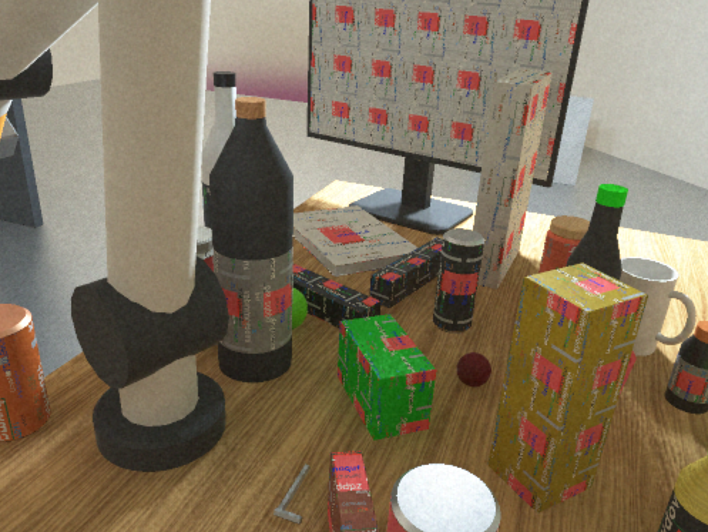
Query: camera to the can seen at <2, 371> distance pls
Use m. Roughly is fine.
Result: 0.55 m.
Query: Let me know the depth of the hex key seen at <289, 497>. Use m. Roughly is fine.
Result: 0.54 m.
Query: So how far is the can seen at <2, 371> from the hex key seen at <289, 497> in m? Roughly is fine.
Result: 0.29 m.
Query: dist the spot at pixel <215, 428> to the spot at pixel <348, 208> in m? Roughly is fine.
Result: 0.67 m.
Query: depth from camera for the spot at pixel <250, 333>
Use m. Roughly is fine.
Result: 0.67 m.
